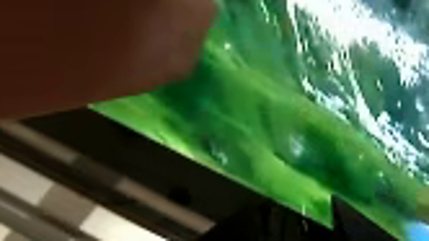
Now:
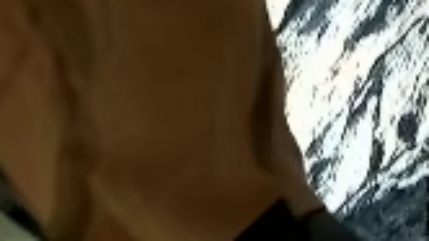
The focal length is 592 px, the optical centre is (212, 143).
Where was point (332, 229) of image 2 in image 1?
on the gripper
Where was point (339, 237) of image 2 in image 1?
on the gripper
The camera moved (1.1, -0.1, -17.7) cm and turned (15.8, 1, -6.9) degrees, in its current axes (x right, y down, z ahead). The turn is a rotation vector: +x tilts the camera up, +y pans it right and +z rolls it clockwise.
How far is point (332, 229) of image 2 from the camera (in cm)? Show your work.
Match in image 1: it moves with the camera, so can't triangulate
Depth by eye ≈ 14.3 cm
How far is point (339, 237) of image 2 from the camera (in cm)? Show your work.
Match in image 1: it moves with the camera, so can't triangulate
Depth by eye ≈ 13.8 cm
